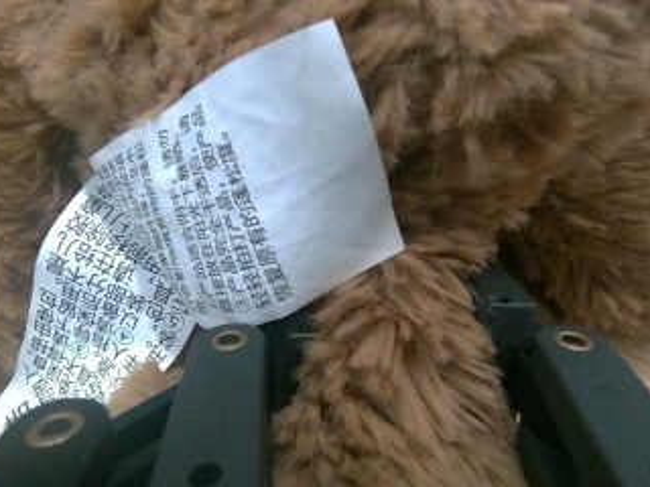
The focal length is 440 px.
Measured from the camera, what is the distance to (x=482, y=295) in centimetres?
7.6

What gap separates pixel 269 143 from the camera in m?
0.09

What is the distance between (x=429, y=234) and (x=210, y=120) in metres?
0.05

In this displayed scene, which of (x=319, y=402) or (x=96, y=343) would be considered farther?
(x=96, y=343)

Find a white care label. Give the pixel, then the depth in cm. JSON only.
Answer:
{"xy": [232, 203], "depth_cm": 9.5}

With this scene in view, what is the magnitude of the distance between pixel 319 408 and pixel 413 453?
16 mm

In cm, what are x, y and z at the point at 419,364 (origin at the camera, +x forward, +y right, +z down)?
(7.1, 1.5, 2.0)

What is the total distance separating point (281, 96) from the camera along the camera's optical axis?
0.09 metres

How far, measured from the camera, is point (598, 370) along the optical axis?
0.06 metres

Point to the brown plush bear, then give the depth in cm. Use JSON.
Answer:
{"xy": [535, 130], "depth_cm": 8.8}

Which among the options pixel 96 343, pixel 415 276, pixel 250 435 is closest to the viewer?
pixel 250 435

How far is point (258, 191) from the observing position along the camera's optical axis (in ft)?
0.31

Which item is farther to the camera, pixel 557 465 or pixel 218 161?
pixel 218 161

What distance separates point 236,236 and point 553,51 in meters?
0.07

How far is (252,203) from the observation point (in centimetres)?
9.5

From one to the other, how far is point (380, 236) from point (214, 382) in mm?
37

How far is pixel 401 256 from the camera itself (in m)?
0.08

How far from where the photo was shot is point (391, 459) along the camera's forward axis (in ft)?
0.21

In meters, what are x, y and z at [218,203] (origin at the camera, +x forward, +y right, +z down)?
(0.096, -0.023, -0.009)
